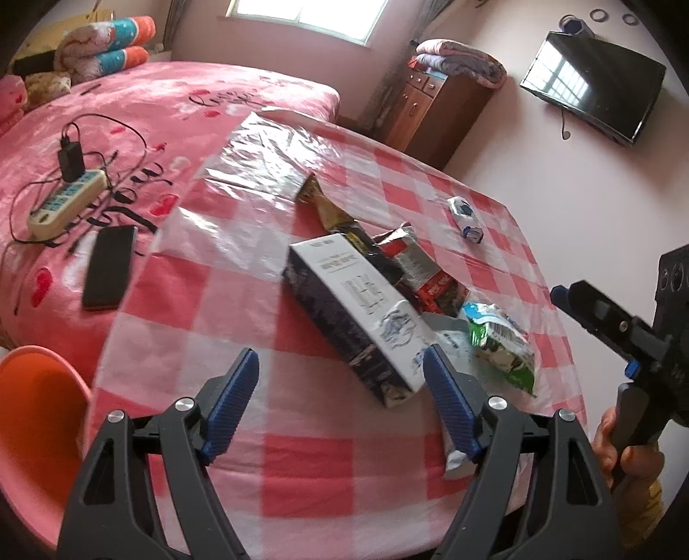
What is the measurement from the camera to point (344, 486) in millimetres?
126

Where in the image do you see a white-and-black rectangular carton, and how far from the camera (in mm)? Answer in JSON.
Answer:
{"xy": [358, 319], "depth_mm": 162}

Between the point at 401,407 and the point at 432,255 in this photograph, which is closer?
the point at 401,407

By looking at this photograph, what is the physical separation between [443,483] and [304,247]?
0.206 m

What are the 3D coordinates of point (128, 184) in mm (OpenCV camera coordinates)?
(-363, -167, 319)

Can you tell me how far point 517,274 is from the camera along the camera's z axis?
375mm

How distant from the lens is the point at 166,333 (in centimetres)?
14.2

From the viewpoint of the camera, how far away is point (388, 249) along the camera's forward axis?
24.1cm

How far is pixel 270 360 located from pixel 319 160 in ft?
0.927

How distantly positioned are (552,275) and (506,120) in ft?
2.862

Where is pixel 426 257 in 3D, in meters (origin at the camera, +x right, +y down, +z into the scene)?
(0.082, -0.023, 0.246)

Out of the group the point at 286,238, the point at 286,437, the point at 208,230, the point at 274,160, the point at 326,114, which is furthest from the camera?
the point at 326,114

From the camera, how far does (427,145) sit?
1.431 meters

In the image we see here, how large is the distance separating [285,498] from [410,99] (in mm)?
2109

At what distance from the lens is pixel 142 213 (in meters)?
0.299

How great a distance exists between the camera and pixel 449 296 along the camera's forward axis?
0.235 meters

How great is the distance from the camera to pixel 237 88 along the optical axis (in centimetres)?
75.1

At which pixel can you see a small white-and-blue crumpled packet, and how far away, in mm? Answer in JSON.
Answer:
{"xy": [465, 218], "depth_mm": 364}

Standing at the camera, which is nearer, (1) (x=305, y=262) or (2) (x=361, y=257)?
(1) (x=305, y=262)

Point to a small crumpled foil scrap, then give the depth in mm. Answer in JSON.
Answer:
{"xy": [457, 459], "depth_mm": 141}

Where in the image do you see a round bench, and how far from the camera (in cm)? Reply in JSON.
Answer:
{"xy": [301, 452], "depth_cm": 13.2}

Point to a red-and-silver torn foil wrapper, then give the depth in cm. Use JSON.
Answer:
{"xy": [424, 276], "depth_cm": 23.9}

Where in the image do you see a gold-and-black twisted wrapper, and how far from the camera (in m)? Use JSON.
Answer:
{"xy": [327, 211], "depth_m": 0.256}
